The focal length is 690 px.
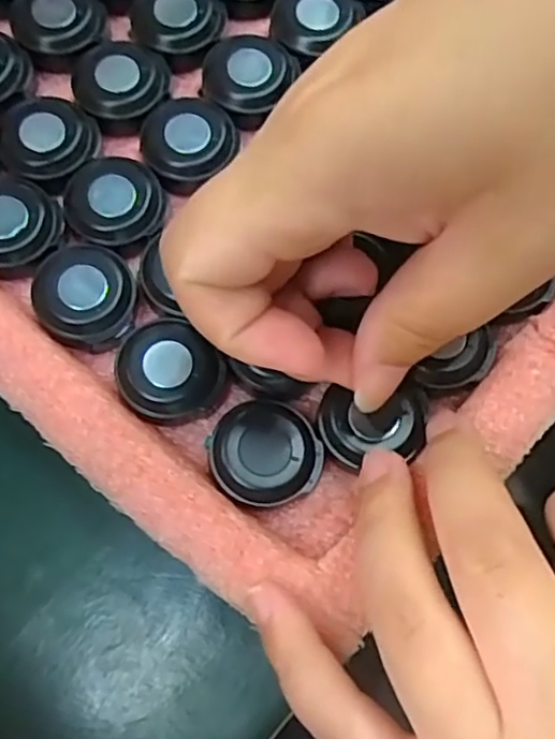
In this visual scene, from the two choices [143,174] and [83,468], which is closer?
[83,468]

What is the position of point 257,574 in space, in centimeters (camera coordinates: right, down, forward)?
(-0.5, 5.2, 17.4)

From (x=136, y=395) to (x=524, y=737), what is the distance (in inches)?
4.81

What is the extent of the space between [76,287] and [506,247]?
4.63 inches

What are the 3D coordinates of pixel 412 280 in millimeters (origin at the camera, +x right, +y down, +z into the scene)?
(29, -19, 154)

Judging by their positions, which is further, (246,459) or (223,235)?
(246,459)

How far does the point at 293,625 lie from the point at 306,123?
10.9 cm

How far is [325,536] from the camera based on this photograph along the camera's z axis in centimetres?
19.2

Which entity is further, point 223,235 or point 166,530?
point 166,530

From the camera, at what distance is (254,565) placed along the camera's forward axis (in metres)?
0.174

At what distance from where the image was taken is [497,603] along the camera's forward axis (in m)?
0.137

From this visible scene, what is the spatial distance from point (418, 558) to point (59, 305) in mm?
119

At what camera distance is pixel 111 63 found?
22.1cm

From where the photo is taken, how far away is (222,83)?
224 millimetres

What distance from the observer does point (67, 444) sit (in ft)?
0.595

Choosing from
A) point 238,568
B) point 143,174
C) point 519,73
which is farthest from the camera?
point 143,174

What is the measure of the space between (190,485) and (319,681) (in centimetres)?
5.8

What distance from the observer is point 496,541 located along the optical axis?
0.467 ft

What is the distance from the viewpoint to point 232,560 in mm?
175

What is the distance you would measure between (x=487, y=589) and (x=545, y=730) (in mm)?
27

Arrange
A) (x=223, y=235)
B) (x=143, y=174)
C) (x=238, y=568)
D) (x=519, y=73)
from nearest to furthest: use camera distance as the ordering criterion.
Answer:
(x=519, y=73), (x=223, y=235), (x=238, y=568), (x=143, y=174)

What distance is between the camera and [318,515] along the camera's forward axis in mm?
194

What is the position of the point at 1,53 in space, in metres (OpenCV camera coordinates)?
(-0.087, -0.100, 0.222)
